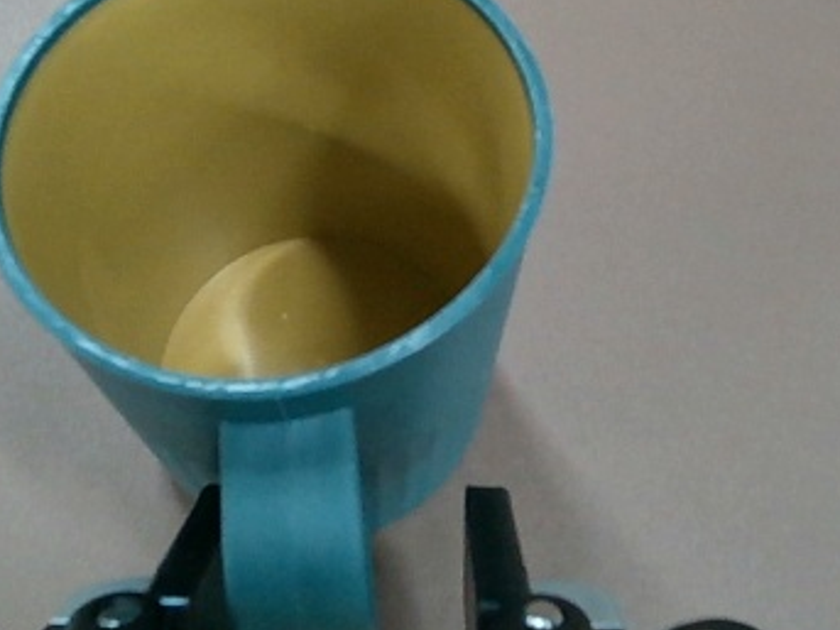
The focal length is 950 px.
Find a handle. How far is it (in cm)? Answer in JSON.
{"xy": [297, 538], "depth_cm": 11.5}
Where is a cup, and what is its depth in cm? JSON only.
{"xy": [265, 158], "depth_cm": 19.9}
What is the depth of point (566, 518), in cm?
20.2
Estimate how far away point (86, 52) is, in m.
0.150
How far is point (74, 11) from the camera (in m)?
0.145
